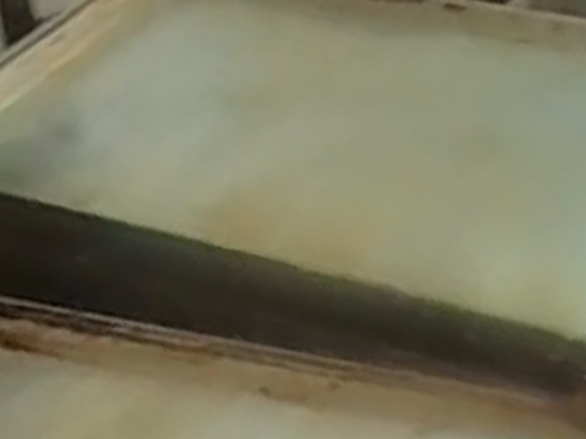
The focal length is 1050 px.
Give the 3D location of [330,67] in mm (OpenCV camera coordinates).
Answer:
(31, -127, 875)

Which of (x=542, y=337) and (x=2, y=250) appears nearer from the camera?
(x=542, y=337)

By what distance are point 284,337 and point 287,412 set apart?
7.5 cm

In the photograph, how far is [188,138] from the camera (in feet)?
2.706

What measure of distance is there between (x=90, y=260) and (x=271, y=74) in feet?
0.727

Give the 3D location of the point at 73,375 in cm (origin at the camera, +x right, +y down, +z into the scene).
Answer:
(-13.6, 9.7, 68.0)

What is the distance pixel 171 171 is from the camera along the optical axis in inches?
32.25

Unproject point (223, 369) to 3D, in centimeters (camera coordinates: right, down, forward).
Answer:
(-4.3, 9.3, 66.7)

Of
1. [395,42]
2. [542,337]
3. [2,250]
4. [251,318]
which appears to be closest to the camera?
[542,337]

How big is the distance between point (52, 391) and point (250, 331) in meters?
0.132

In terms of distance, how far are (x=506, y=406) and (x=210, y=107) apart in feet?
1.168

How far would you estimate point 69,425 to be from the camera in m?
0.663

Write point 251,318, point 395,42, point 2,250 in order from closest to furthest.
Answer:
point 251,318
point 2,250
point 395,42

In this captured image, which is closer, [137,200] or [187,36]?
[137,200]

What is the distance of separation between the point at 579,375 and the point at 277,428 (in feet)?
0.599

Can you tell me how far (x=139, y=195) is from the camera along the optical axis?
2.677ft

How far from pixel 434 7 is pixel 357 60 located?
0.446 ft

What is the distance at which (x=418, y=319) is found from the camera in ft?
2.140

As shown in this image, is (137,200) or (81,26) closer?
(137,200)

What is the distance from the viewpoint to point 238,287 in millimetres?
701

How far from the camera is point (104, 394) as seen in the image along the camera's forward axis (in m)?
0.667

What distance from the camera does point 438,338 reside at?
2.140 ft

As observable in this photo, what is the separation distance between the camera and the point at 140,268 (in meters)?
0.731
